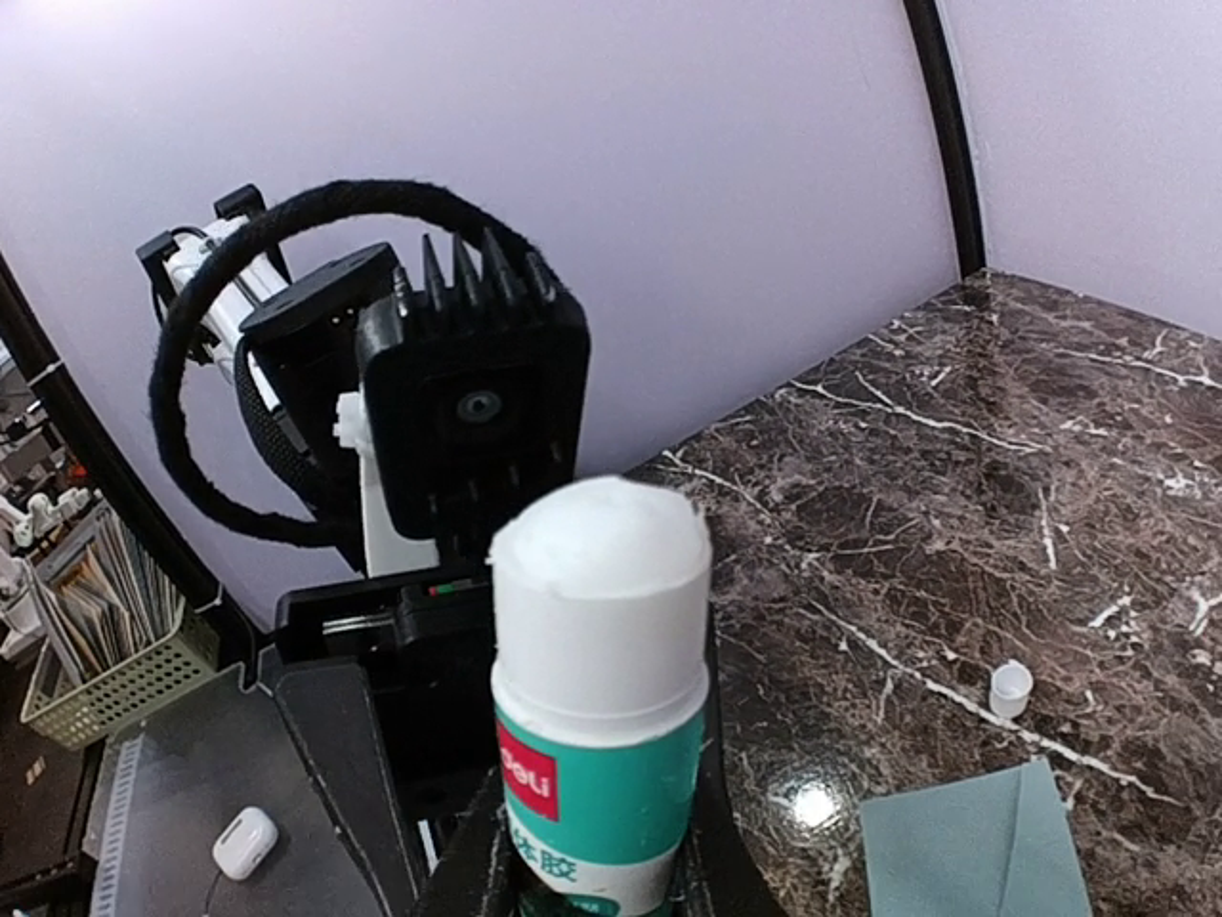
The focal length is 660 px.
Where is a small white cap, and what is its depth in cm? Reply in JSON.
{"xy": [1012, 682], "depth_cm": 29.7}
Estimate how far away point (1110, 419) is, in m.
0.439
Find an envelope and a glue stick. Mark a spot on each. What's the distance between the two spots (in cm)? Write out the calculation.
Envelope: at (982, 845), depth ≈ 25.1 cm
Glue stick: at (600, 572), depth ≈ 5.5 cm
Offset across the image ≈ 26.9 cm
Depth offset = 25.1 - 5.5 = 19.6 cm
Straight-line distance = √(offset across the image² + depth offset²) = √(26.9² + 19.6²) = 33.3 cm
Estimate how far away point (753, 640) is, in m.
0.426
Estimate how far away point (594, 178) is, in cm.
57.3
